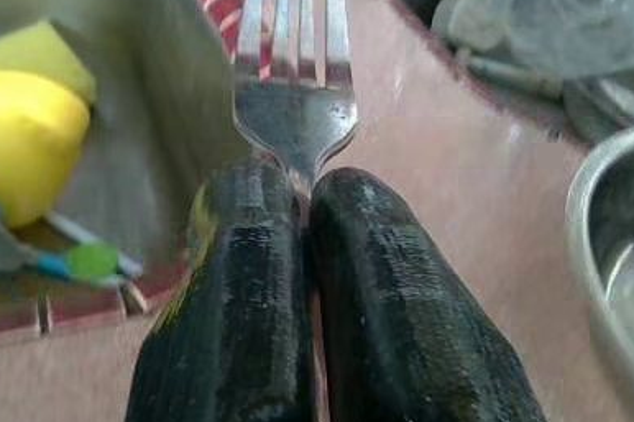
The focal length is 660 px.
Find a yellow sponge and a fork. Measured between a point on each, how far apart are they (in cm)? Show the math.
Yellow sponge: at (35, 48), depth ≈ 42.6 cm
Fork: at (293, 105), depth ≈ 12.6 cm
Difference in the image plane ≈ 15.7 cm
Depth difference = 42.6 - 12.6 = 30.0 cm
Total distance = √(difference in the image plane² + depth difference²) = √(15.7² + 30.0²) = 33.9 cm
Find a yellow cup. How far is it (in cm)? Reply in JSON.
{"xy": [2, 130], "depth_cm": 29.7}
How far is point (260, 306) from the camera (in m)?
0.066
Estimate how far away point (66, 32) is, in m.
0.438
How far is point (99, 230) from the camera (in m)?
0.369
